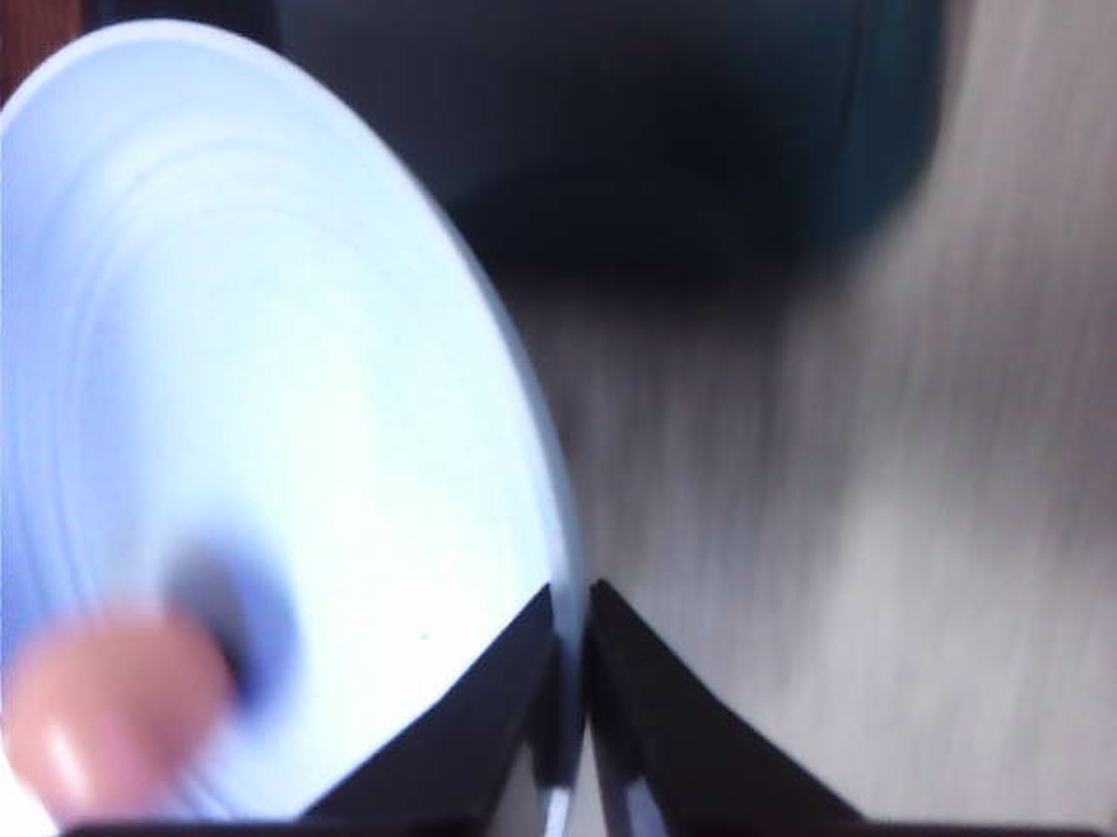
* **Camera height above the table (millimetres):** 149
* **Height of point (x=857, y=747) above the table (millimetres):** 0
